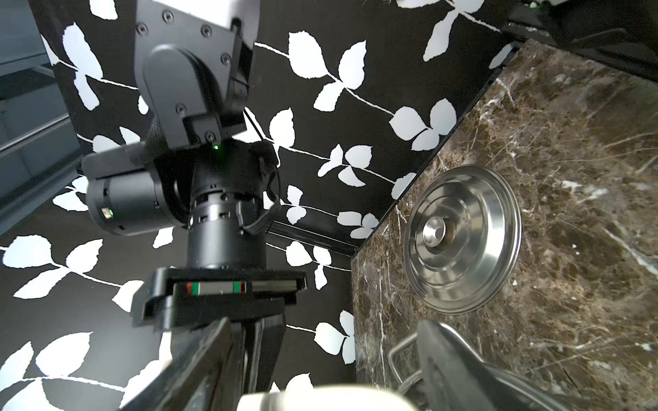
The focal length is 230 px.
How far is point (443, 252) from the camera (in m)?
0.422
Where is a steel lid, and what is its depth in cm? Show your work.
Pixel: (462, 236)
Edge pixels: (438, 310), (487, 168)
Span in pixels = √((487 − 438)² + (310 − 168)²) = 150 px
Real span ≈ 25.3 cm
Distance = focal length × real span / span in pixels = 230 × 25.3 / 150 = 38.8 cm
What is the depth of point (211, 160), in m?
0.179
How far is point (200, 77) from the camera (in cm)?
13.8
